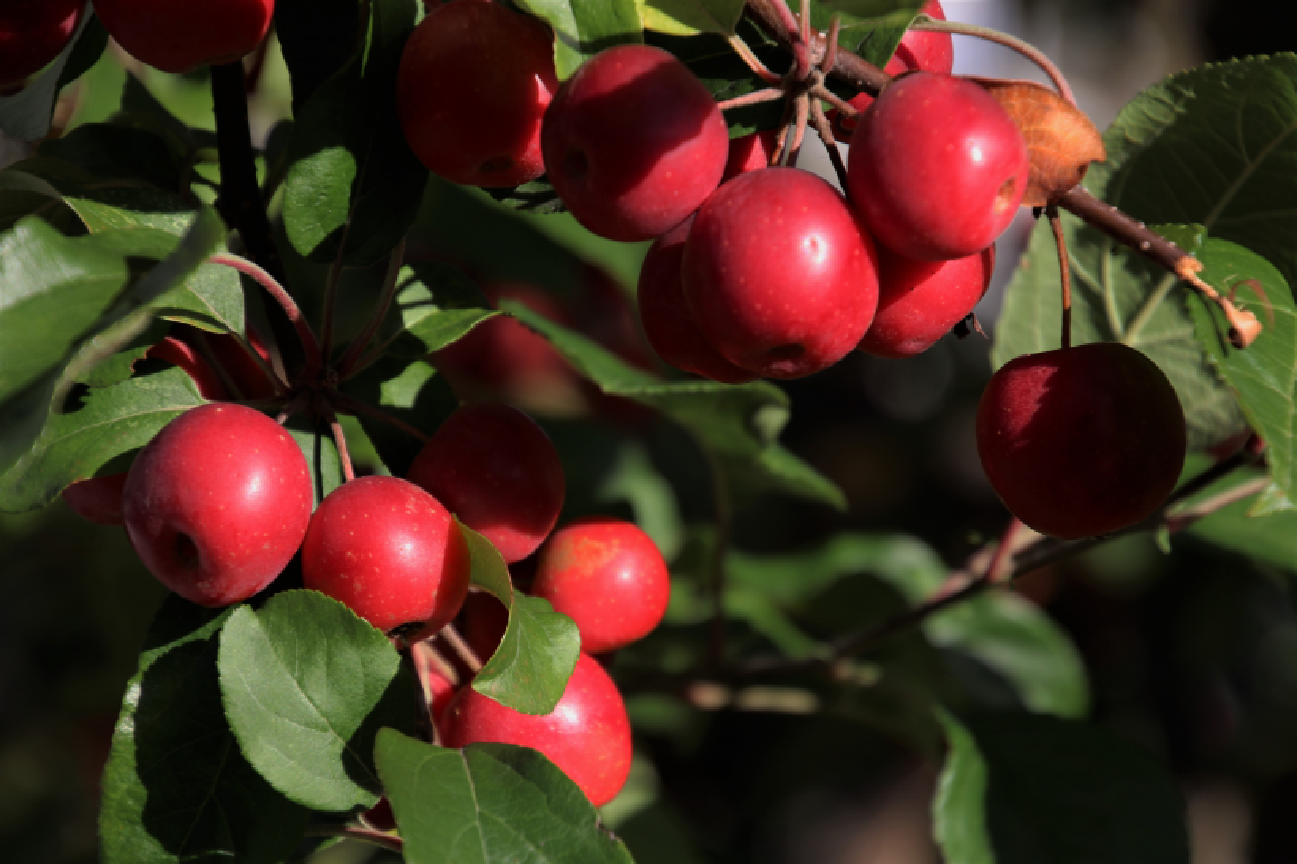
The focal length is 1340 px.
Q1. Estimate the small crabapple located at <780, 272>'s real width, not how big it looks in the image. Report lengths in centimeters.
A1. 2.4 cm

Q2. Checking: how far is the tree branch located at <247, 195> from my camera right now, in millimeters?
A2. 197 mm

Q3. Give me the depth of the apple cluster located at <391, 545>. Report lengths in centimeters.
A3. 17.0 cm

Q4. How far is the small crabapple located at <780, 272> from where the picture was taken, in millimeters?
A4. 155 mm

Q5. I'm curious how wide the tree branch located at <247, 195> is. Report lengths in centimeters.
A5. 0.6 cm

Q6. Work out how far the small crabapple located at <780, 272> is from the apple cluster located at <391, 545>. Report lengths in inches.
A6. 2.4 in

